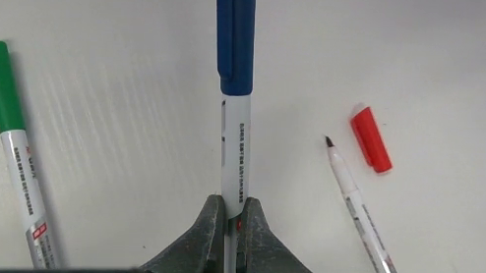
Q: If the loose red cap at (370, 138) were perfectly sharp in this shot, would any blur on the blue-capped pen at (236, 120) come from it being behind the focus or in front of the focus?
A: in front of the focus
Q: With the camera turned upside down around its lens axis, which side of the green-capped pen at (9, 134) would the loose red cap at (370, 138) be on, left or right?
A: left
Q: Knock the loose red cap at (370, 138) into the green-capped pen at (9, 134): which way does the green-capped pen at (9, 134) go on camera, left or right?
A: left
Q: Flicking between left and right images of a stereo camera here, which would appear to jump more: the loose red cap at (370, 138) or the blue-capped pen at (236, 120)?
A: the blue-capped pen
